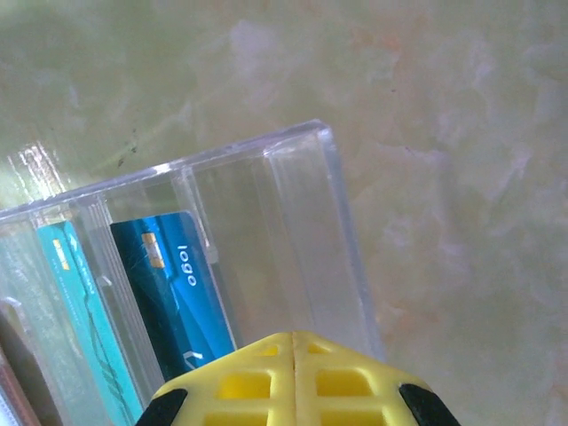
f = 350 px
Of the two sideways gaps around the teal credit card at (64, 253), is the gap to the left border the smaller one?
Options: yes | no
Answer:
yes
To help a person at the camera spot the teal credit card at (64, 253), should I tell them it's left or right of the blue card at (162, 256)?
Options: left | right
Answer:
left
